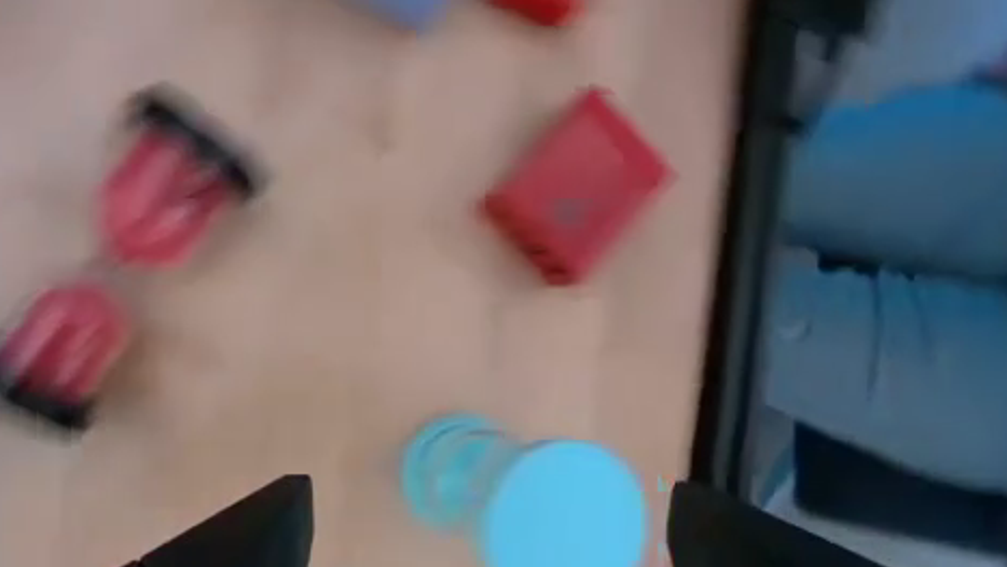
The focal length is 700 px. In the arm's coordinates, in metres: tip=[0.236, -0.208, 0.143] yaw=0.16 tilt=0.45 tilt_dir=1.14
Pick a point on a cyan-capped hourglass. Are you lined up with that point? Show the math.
Cyan-capped hourglass: at (525, 509)
Going straight down, the gripper lands at: (344, 447)
Offset right in the image ≈ 0.029 m
Offset up in the image ≈ -0.010 m
Image right, in the arm's axes = (cos(yaw), sin(yaw)) = (cos(0.16), sin(0.16)) = (0.987, 0.159)
Image up, in the arm's axes = (-sin(yaw), cos(yaw)) = (-0.159, 0.987)
Move = offset right × image right + offset up × image up = 0.029 × (0.987, 0.159) + (-0.010) × (-0.159, 0.987) = (0.030, -0.005) m
Goal = tip + move = (0.236, -0.208) + (0.030, -0.005) = (0.266, -0.213) m
Length of the move = √(0.030² + (-0.005)²) = 0.030 m
Lined up (within 0.02 m)? 0.030 ≥ 0.02, so no
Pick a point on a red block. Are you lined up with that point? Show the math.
Red block: at (572, 188)
Going straight down, the gripper lands at: (344, 447)
Offset right in the image ≈ 0.074 m
Offset up in the image ≈ 0.091 m
Image right, in the arm's axes = (cos(yaw), sin(yaw)) = (cos(0.16), sin(0.16)) = (0.987, 0.159)
Image up, in the arm's axes = (-sin(yaw), cos(yaw)) = (-0.159, 0.987)
Move = offset right × image right + offset up × image up = 0.074 × (0.987, 0.159) + 0.091 × (-0.159, 0.987) = (0.059, 0.102) m
Goal = tip + move = (0.236, -0.208) + (0.059, 0.102) = (0.295, -0.106) m
Length of the move = √(0.059² + 0.102²) = 0.118 m
Lined up (within 0.02 m)? 0.118 ≥ 0.02, so no
